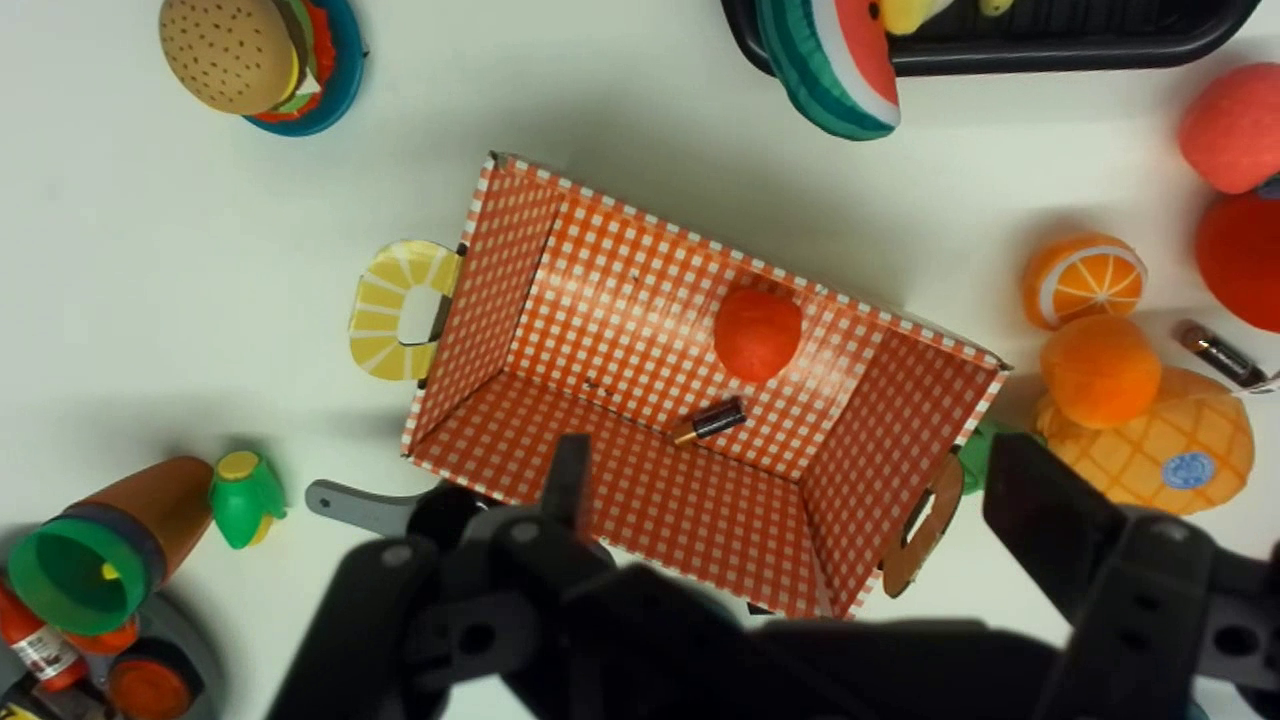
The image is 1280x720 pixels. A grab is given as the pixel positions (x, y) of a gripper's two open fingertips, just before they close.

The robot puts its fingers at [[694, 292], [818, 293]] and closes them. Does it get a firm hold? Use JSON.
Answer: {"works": false, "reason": "slips"}

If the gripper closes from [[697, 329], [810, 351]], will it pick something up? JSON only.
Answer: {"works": true}

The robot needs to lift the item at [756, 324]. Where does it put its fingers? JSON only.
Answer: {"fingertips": [[697, 330], [818, 325]]}

